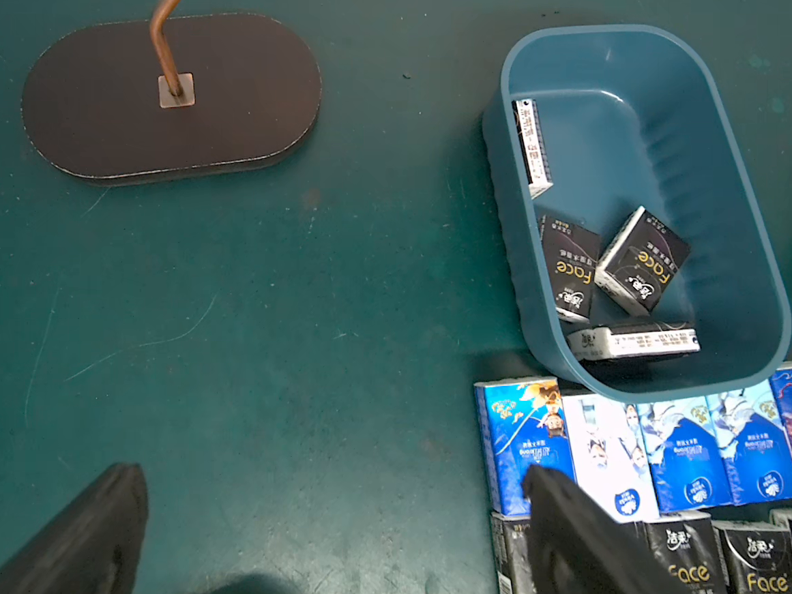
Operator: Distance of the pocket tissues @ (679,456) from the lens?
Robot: approx. 29.9 centimeters
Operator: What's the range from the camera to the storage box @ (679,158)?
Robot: approx. 34.2 centimeters
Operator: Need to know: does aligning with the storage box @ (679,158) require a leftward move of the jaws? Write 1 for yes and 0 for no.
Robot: 0
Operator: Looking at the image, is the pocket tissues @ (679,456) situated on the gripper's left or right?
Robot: right
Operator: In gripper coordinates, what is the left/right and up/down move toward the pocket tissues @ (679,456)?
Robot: right by 22.5 centimeters / down by 16.7 centimeters
